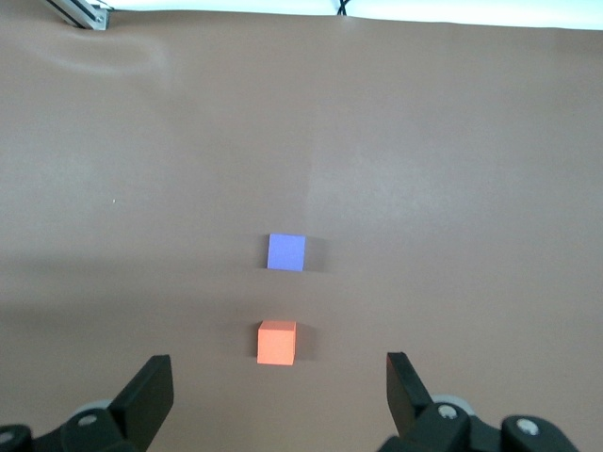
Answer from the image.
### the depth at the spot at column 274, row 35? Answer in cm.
Approximately 68 cm.

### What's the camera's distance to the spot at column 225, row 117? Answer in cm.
It's roughly 68 cm from the lens.

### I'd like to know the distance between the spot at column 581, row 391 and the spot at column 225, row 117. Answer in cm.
approx 83 cm

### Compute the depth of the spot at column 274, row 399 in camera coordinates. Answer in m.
Maybe 0.69 m.

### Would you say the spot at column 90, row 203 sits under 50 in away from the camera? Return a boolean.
true

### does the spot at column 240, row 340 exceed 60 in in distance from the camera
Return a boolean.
false

